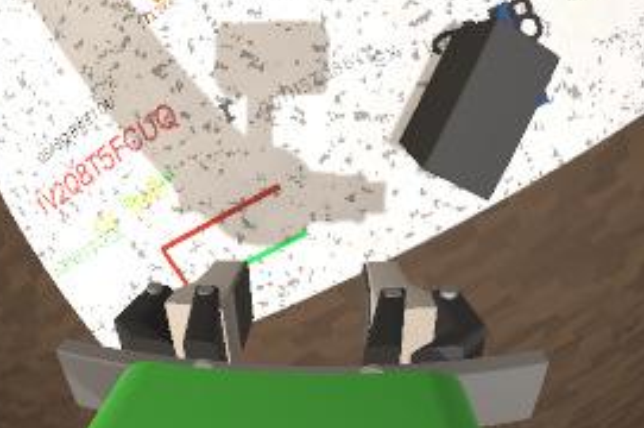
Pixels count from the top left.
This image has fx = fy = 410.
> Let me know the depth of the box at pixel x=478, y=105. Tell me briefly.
157 mm.
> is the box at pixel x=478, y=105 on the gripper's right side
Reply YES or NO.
YES
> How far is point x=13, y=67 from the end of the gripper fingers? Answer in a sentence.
I estimate 245 mm.
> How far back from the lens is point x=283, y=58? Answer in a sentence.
It's about 210 mm away.
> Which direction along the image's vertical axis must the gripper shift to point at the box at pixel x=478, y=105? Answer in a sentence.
Camera frame says up.
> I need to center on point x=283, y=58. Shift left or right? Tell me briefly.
My answer: left.
